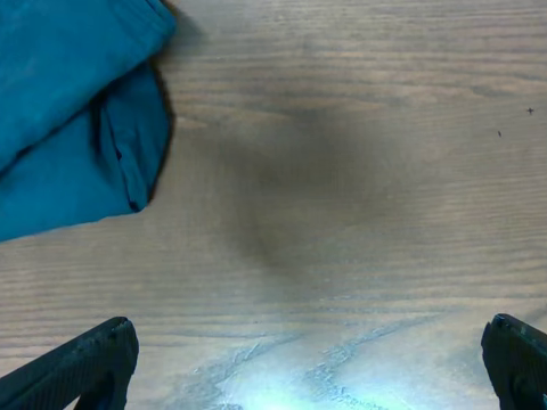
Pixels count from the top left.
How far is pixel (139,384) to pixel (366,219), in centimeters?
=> Best guess: 21.6 centimeters.
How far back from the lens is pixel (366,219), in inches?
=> Close to 11.9 inches.
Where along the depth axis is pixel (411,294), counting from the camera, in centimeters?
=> The camera is 28.3 centimeters from pixel (411,294).
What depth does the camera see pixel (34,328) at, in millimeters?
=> Roughly 306 millimeters from the viewpoint.
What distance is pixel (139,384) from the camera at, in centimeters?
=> 28.8 centimeters or so.
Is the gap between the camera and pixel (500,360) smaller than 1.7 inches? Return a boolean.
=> False
